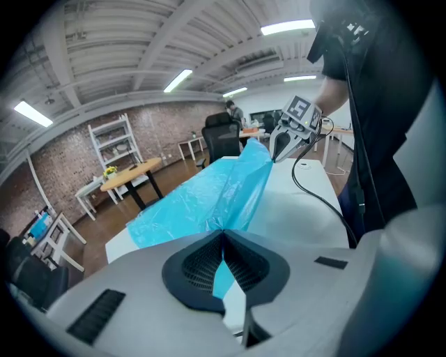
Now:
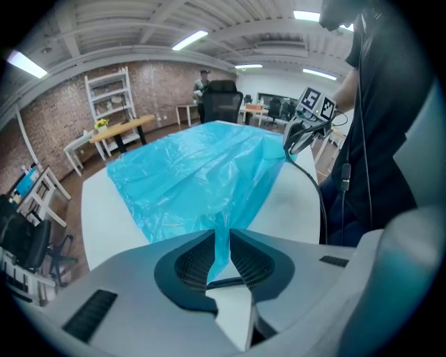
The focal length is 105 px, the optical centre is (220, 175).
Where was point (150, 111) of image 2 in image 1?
[155, 152]
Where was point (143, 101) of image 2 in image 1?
[147, 144]
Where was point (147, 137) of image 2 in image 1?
[156, 178]
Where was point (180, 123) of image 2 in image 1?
[185, 158]
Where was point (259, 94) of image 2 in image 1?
[251, 115]
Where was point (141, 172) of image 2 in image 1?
[167, 234]
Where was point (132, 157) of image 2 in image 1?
[152, 215]
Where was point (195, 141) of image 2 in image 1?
[210, 187]
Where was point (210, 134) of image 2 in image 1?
[222, 176]
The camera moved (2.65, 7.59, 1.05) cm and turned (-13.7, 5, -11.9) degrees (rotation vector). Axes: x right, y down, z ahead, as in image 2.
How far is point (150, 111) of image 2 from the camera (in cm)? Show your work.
Match in image 1: (155, 152)
Lens distortion: too large to triangulate
Estimated depth ≈ 272.5 cm
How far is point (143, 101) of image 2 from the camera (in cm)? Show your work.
Match in image 1: (147, 144)
Lens distortion: too large to triangulate
Estimated depth ≈ 238.6 cm
